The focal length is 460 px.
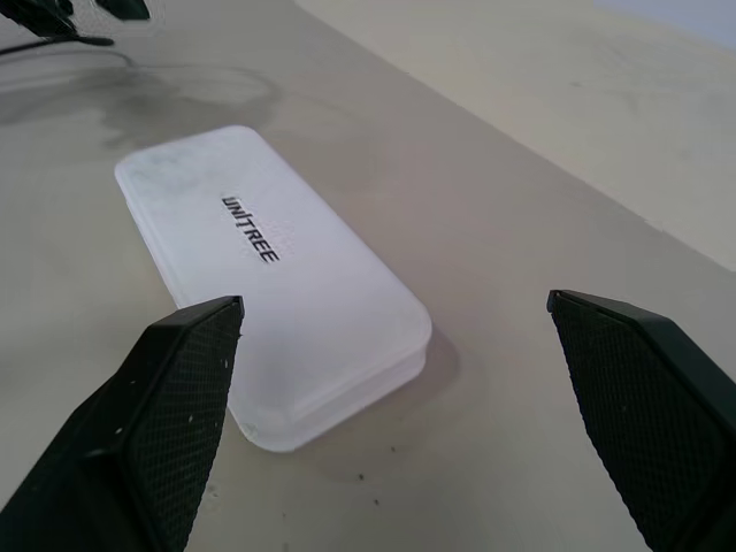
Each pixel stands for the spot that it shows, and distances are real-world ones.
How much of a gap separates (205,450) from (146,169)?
210 mm

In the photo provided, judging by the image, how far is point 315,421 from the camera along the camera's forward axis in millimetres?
170

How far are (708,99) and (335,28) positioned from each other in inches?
14.65

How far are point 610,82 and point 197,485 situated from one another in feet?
1.630

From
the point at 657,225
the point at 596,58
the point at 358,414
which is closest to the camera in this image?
the point at 358,414

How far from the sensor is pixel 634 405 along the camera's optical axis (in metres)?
0.071

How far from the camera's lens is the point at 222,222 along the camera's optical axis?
0.218 metres

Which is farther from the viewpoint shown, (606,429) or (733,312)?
(733,312)

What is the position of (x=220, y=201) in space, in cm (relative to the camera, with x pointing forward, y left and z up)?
(22.8, 7.1, 3.7)

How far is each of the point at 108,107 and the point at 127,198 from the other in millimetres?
161

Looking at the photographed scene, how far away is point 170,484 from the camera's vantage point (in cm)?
6.5

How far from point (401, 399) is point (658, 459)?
0.426 feet

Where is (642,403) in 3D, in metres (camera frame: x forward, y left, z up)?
(0.069, -0.043, -0.020)

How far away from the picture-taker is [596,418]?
82mm

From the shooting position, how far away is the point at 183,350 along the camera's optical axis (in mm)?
71

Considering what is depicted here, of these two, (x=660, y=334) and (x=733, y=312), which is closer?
(x=660, y=334)

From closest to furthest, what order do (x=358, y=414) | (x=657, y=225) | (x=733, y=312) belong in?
1. (x=358, y=414)
2. (x=733, y=312)
3. (x=657, y=225)

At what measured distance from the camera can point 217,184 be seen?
0.780 feet

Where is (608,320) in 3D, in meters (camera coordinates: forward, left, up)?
(0.079, -0.043, -0.008)

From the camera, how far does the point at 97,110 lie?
34.4 cm

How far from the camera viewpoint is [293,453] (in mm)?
172

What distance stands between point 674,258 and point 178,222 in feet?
0.897
